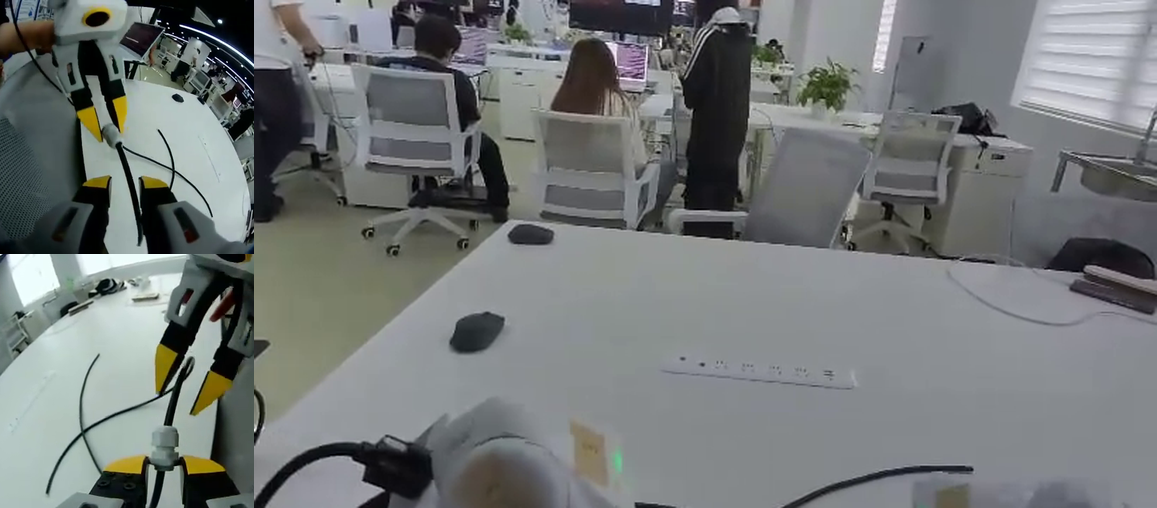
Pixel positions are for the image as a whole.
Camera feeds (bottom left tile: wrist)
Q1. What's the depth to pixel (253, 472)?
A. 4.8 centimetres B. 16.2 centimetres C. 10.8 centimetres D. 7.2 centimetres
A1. B

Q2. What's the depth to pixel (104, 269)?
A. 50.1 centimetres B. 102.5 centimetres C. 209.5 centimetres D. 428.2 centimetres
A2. C

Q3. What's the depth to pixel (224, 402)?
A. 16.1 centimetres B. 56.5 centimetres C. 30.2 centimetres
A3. C

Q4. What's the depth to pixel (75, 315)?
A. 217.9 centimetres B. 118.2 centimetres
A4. B

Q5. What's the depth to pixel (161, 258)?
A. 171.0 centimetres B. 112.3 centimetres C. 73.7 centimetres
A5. A

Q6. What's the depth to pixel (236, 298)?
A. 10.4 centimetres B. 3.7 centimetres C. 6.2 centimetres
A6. A

